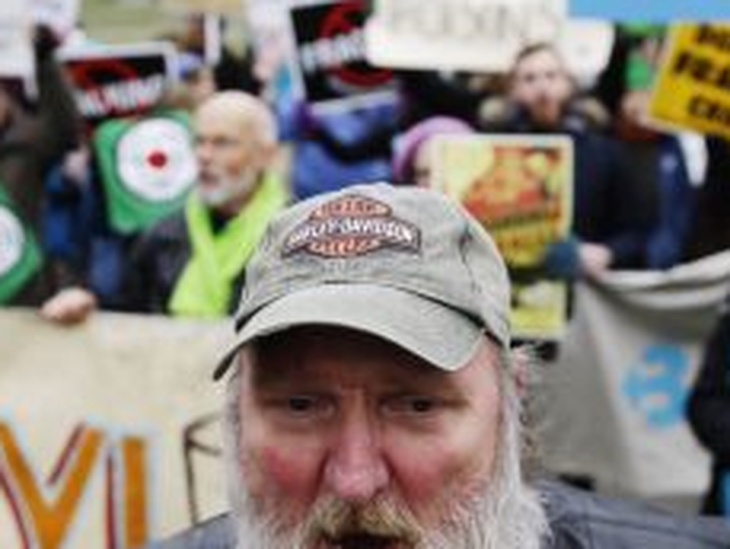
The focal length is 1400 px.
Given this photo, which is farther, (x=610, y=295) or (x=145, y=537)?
(x=610, y=295)

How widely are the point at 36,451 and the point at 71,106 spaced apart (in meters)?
1.63

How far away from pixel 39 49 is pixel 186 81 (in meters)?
2.30

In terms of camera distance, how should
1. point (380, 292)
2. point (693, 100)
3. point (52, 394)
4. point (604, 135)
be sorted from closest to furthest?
1. point (380, 292)
2. point (52, 394)
3. point (693, 100)
4. point (604, 135)

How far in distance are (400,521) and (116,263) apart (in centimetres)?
348

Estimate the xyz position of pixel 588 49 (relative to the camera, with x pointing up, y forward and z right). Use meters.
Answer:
(0.96, 5.89, 0.95)

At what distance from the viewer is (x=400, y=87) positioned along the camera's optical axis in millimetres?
6032

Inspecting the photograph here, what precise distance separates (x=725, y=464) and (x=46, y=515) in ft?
5.32

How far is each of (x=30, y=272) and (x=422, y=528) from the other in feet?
8.57

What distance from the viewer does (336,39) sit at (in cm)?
540

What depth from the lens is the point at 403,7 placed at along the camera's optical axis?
18.8 ft

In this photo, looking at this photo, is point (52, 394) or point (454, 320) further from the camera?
point (52, 394)

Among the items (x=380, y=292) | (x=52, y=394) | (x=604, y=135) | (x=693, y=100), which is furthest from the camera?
(x=604, y=135)

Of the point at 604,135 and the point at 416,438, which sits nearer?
the point at 416,438

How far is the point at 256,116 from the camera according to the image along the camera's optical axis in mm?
3729

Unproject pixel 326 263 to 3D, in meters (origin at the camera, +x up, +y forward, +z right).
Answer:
(0.01, 1.48, -0.04)

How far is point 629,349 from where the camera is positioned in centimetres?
440

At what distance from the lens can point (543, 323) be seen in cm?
401

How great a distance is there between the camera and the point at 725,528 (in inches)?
68.6

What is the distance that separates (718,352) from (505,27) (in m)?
2.70

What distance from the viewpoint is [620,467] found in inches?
176

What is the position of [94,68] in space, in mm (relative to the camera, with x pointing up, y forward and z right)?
(885, 5974, -1165)

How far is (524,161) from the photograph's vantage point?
4003mm
